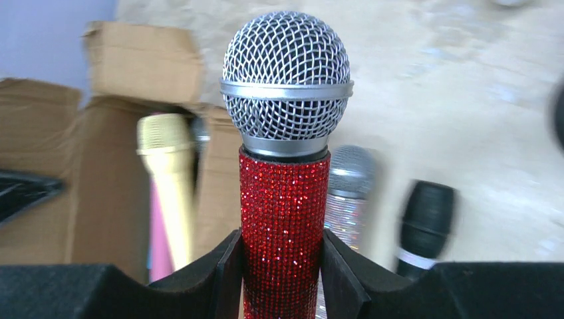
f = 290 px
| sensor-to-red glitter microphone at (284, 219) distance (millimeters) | 104 |
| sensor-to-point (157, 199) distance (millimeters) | 313 |
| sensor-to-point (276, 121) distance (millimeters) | 91 |
